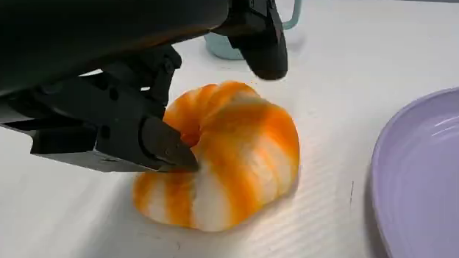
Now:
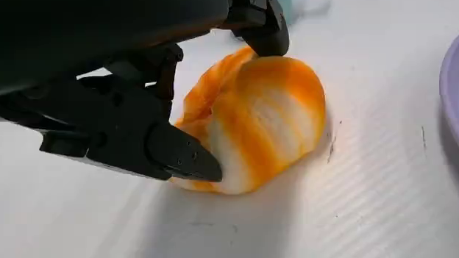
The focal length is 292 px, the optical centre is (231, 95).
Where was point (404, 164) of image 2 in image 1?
[332, 213]
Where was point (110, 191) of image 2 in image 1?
[59, 184]
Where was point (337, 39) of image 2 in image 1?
[302, 78]
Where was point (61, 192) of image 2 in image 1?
[4, 175]
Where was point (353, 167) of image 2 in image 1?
[290, 208]
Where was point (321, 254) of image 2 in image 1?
out of view
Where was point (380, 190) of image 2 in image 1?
[308, 232]
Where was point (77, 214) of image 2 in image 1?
[20, 202]
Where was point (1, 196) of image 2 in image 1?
out of view
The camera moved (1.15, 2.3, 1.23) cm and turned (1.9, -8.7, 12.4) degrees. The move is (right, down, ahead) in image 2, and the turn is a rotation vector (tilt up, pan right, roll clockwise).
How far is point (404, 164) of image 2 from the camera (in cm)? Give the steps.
Same point in image 1: (332, 213)
Lens distortion: small
With the camera's turn undone = (332, 213) rotated by (-1.9, 8.7, -12.4) degrees = (413, 202)
Disparity in y = 202 − 164 = 38 px
Pixels from centre = 202 − 95 = 107 px
Depth = (focal length × move down − pixels from centre × move ahead) / disparity = (292 × 2.3 − 107 × 1.23) / 38 = (671.6 − 131.61) / 38 = 539.99 / 38 = 14.2 cm
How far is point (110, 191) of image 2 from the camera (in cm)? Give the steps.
Same point in image 1: (59, 184)
Lens distortion: small
With the camera's turn undone = (59, 184) rotated by (-1.9, 8.7, -12.4) degrees = (134, 217)
Disparity in y = 217 − 191 = 26 px
Pixels from centre = 217 − 95 = 122 px
Depth = (focal length × move down − pixels from centre × move ahead) / disparity = (292 × 2.3 − 122 × 1.23) / 26 = (671.6 − 150.06) / 26 = 521.54 / 26 = 20.1 cm
